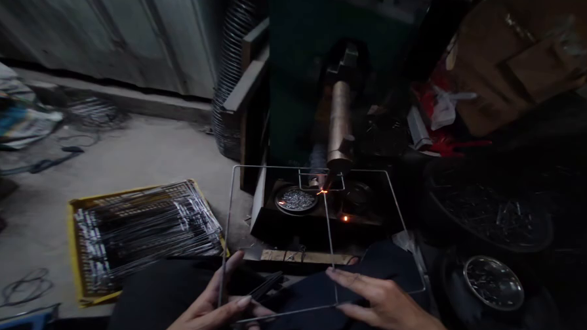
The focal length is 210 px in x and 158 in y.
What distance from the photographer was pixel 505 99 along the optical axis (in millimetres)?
779

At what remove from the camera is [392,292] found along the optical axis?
22.8cm

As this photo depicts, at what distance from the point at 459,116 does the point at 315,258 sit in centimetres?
103.7

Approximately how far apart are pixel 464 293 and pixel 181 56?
179.5 cm

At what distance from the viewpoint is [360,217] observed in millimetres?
824

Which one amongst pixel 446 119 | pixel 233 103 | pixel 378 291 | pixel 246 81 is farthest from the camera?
pixel 446 119

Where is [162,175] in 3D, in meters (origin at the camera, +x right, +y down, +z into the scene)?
(-0.703, 0.095, 1.325)

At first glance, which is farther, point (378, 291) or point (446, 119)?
point (446, 119)

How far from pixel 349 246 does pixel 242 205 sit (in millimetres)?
628

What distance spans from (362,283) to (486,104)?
3.546ft

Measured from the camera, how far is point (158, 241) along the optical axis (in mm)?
974

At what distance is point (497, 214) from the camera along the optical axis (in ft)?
1.767

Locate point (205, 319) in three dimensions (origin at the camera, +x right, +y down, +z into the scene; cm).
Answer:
(-10.8, 24.9, 24.2)

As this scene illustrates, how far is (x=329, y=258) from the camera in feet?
2.631

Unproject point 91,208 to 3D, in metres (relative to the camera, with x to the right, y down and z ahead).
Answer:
(-0.705, 0.217, 0.885)

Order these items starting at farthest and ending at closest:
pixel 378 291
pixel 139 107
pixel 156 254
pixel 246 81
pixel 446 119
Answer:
1. pixel 139 107
2. pixel 156 254
3. pixel 446 119
4. pixel 246 81
5. pixel 378 291

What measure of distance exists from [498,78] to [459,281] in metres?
1.046

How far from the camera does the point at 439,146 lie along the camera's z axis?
31.22 inches

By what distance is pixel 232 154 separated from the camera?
4.207 ft

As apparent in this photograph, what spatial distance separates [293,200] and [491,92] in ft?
3.384

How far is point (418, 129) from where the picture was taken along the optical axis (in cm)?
42.2

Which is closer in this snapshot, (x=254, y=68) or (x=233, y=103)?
(x=233, y=103)
